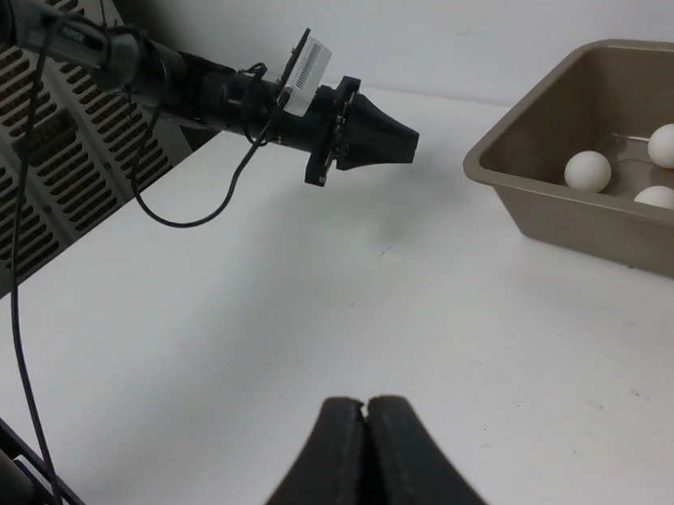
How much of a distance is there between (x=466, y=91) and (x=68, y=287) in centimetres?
52.5

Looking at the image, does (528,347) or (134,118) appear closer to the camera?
(528,347)

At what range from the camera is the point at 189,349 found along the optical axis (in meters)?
0.70

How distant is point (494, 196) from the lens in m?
0.73

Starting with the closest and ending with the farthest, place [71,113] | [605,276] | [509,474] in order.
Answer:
[509,474] < [605,276] < [71,113]

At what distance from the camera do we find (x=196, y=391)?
0.66m

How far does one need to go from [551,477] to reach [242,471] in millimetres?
234

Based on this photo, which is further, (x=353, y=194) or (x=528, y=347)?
(x=353, y=194)

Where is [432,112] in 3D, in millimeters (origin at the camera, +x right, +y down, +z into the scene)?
(117, -170, 892)

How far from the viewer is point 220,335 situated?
704 millimetres

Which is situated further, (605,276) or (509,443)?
(605,276)

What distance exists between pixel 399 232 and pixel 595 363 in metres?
0.25

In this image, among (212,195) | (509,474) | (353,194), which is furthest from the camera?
(212,195)

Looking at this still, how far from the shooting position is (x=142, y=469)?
607 mm

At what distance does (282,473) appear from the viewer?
560 mm

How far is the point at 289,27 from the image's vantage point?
3.381 feet

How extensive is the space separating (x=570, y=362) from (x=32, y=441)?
1.570ft

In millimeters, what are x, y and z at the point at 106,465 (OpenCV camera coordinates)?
(-196, 182, 623)

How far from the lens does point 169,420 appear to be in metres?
0.64

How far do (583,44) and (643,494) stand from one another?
45.5 cm

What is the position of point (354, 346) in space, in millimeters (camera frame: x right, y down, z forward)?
(16, 82, 637)

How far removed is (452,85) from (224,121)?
1.089ft

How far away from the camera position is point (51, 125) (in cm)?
104.4
